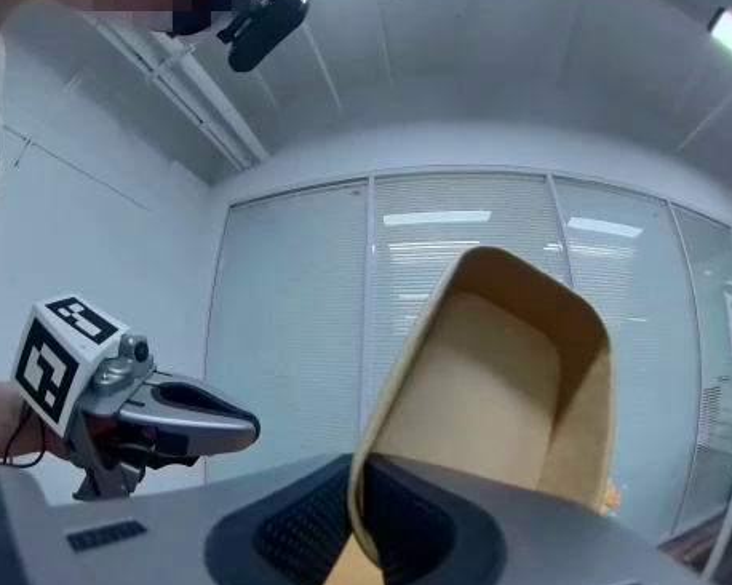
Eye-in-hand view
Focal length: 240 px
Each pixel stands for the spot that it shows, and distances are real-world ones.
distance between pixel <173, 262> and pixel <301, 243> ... 3 ft.
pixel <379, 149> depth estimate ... 5 ft.
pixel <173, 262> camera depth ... 4 ft.
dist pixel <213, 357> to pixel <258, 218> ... 3 ft.
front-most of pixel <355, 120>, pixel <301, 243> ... Pixel <301, 243>.
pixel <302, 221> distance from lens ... 5 ft.
